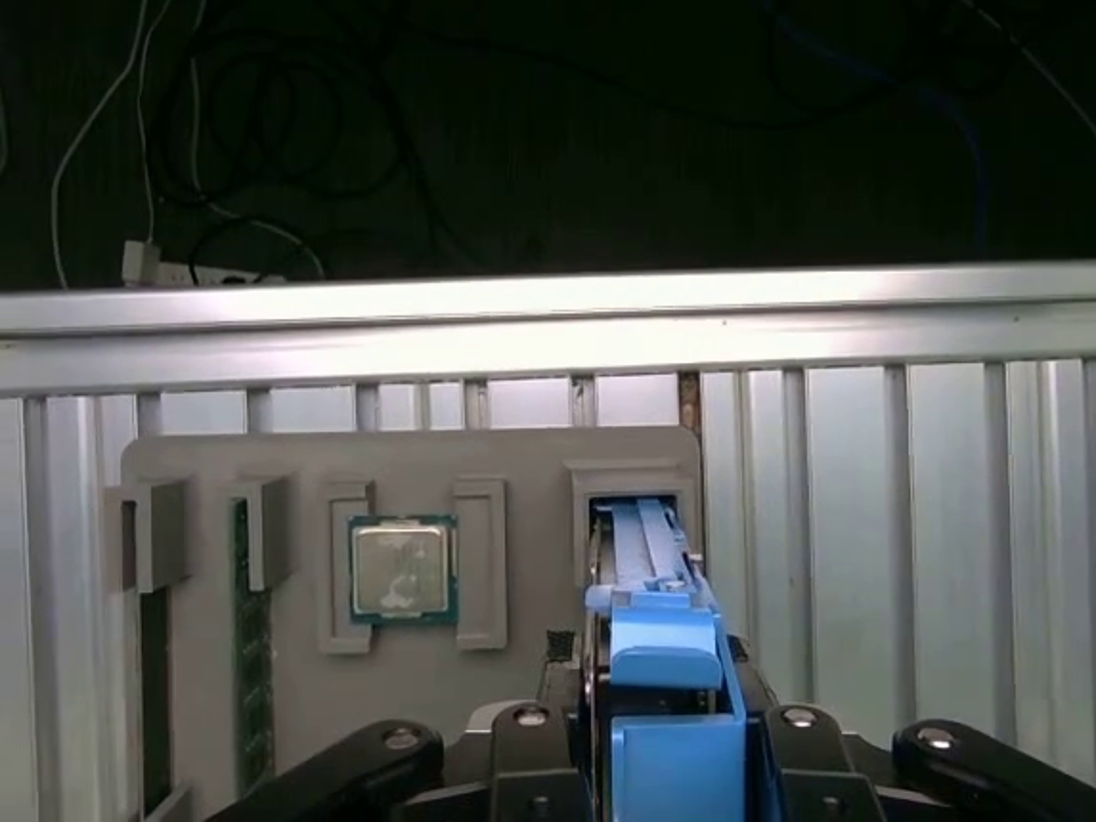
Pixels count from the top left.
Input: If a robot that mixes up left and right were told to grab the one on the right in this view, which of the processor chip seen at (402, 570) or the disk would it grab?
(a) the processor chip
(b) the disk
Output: (a) the processor chip
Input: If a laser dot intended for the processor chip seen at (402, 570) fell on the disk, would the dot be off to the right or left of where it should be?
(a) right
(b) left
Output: (a) right
